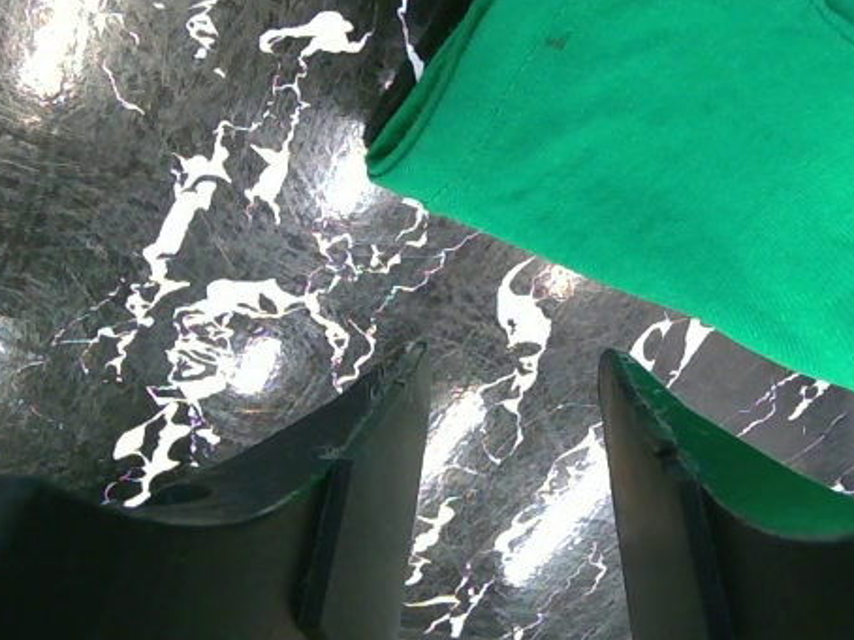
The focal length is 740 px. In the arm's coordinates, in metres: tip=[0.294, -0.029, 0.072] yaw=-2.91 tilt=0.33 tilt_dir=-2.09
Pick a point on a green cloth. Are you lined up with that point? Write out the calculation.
Green cloth: pixel (787, 74)
Where the gripper would land: (467, 217)
Error right in the picture: about 0.086 m
Error up in the picture: about 0.033 m
Picture right, in the arm's axes = (cos(yaw), sin(yaw)) = (cos(-2.91), sin(-2.91)) = (-0.973, -0.230)
Picture up, in the arm's axes = (-sin(yaw), cos(yaw)) = (0.230, -0.973)
Move = error right * picture right + error up * picture up = 0.086 * (-0.973, -0.230) + 0.033 * (0.230, -0.973) = (-0.076, -0.052) m
New position = tip + move = (0.294, -0.029) + (-0.076, -0.052) = (0.218, -0.081) m
Length of the move = sqrt((-0.076)^2 + (-0.052)^2) = 0.092 m
Lined up (within 0.02 m)? 0.092 >= 0.02, so no
